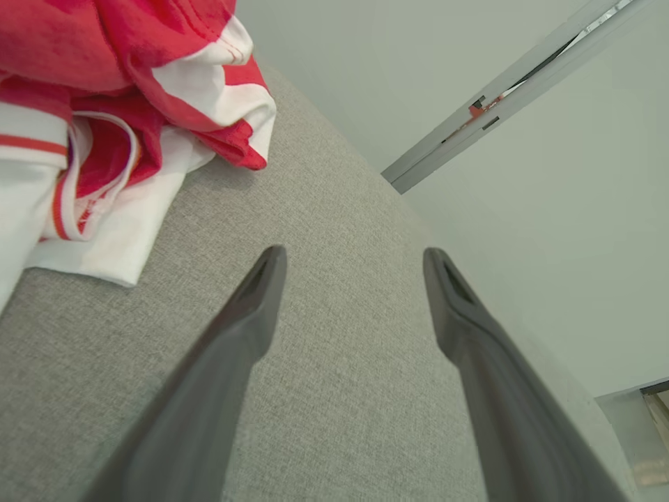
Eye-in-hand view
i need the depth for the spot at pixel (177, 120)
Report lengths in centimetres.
14.9 centimetres
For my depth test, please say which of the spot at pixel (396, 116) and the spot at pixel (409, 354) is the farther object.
the spot at pixel (396, 116)
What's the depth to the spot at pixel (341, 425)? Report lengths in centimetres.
19.5 centimetres
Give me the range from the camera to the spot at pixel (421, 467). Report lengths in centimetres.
21.9 centimetres
